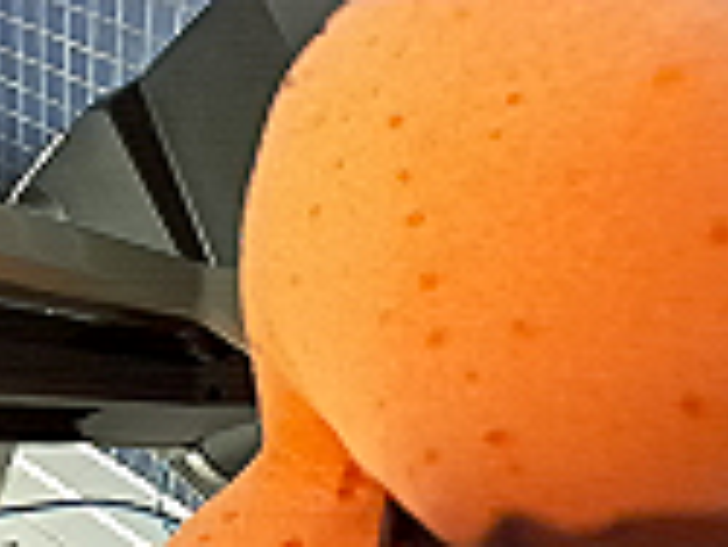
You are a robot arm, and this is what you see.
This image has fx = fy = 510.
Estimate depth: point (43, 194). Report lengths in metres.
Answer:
It's 0.521 metres away.
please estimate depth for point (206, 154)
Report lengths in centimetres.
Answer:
About 46.4 centimetres from the camera.
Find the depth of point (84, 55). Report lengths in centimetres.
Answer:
76.9 centimetres or so.
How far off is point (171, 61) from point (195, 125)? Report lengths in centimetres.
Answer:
It comes to 6.3 centimetres.
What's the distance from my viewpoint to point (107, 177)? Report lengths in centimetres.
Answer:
Estimated at 47.7 centimetres.
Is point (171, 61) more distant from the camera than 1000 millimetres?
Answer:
No.
